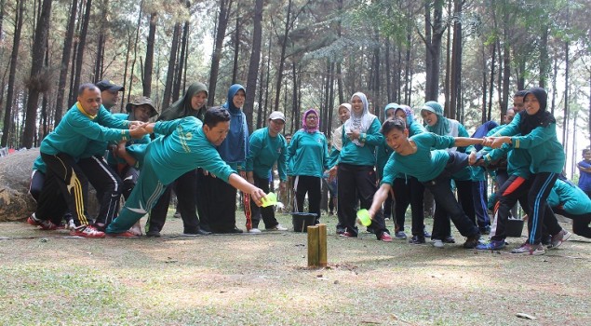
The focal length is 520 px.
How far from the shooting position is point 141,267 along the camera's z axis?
3.96 metres

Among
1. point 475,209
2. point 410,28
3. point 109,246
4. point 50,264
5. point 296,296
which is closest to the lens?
point 296,296

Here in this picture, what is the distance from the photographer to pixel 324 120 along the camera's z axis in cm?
2711

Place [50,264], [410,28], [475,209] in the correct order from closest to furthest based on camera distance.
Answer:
1. [50,264]
2. [475,209]
3. [410,28]

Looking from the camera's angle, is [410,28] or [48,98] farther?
[48,98]

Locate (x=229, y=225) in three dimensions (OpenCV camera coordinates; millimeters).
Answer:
(-875, 832, 6941)

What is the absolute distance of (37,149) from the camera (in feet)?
30.2

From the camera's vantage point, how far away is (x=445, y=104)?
1359cm

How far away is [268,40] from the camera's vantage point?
27.4 m

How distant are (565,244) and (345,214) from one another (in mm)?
2830

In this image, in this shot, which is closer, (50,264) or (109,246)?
(50,264)

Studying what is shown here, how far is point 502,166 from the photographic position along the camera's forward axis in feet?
20.9

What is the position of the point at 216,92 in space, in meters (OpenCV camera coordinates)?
(-4.24, -3.76, 28.08)

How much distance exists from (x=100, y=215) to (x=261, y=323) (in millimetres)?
3941

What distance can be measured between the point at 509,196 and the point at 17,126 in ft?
118

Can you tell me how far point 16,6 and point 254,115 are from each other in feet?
51.8

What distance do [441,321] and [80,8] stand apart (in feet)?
75.1

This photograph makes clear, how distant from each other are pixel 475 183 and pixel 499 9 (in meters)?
5.64

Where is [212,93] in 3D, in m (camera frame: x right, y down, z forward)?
(-3.02, -2.53, 19.14)

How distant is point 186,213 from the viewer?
6543mm

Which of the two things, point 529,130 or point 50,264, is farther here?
point 529,130

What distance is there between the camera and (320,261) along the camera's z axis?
4.16 meters

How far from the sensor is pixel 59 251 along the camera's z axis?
4496mm
